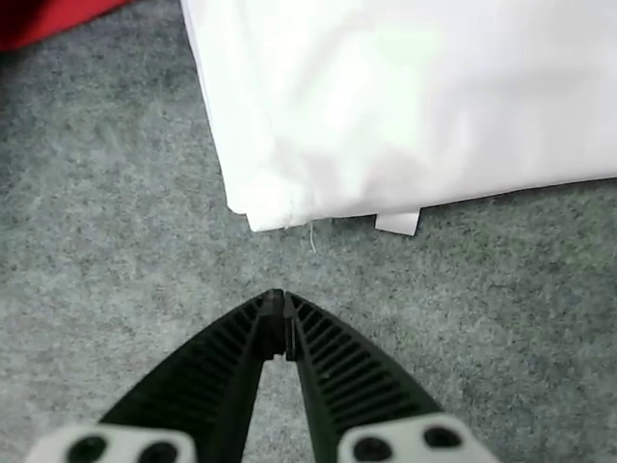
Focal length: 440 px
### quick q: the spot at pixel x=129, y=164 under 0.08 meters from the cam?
no

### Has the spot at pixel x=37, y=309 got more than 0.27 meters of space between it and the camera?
no

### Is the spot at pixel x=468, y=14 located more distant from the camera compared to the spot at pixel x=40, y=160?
no

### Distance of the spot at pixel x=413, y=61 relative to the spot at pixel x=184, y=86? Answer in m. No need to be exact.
~0.08 meters

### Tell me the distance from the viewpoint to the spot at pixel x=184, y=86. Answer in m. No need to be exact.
It's about 0.15 meters away.

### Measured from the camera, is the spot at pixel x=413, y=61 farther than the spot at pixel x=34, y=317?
no

